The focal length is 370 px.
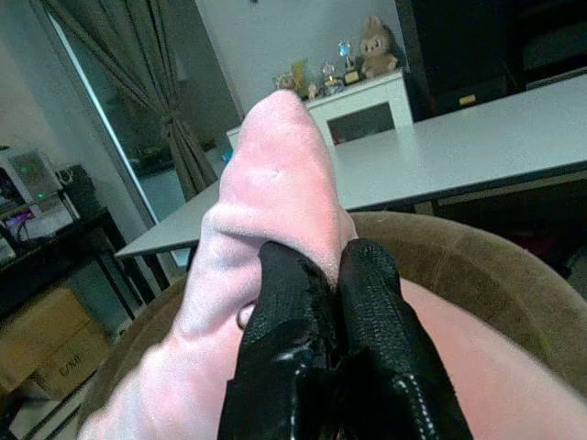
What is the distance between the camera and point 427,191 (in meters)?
0.690

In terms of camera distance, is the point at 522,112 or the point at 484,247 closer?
the point at 484,247

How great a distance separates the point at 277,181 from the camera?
10.0 centimetres

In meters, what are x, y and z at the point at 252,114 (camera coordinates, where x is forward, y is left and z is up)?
(0.121, 0.014, 0.034)

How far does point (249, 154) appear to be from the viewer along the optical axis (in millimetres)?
108

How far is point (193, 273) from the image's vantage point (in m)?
0.121

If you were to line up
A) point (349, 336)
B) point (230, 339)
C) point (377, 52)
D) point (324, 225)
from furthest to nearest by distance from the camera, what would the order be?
1. point (377, 52)
2. point (230, 339)
3. point (324, 225)
4. point (349, 336)

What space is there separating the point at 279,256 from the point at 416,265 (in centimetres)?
52.0

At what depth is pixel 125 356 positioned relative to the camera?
0.675 m

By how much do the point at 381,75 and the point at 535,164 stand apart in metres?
0.870

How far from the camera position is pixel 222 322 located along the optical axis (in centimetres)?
11.5

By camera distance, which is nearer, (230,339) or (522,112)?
(230,339)

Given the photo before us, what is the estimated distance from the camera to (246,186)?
0.105 metres

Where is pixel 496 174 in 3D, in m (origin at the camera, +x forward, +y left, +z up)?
(0.654, -0.357, 0.077)

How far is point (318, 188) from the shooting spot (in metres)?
0.096

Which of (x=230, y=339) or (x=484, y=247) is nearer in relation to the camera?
(x=230, y=339)

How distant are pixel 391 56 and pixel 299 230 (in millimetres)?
1480

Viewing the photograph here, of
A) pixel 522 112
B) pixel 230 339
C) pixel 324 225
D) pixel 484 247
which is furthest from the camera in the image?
pixel 522 112

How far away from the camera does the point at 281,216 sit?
9.3cm

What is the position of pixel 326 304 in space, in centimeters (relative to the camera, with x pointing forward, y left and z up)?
(7.1, -0.6, -1.7)

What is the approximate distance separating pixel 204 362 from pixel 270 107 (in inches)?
3.30
